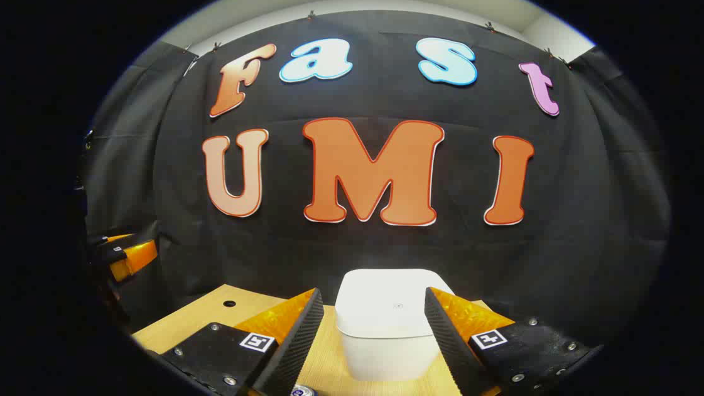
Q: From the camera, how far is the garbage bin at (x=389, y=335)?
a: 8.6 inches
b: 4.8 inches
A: a
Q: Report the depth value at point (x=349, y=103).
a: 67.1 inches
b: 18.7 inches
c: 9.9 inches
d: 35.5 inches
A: b
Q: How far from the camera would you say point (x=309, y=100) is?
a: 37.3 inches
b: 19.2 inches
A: b
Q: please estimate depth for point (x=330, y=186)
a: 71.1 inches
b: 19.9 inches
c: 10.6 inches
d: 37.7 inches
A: b
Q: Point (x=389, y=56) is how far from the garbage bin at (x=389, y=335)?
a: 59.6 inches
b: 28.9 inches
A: b
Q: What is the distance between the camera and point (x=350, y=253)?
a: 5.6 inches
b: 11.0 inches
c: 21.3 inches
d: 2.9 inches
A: c
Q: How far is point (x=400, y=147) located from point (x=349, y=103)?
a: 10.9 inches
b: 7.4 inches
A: b
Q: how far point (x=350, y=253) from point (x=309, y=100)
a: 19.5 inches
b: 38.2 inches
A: a
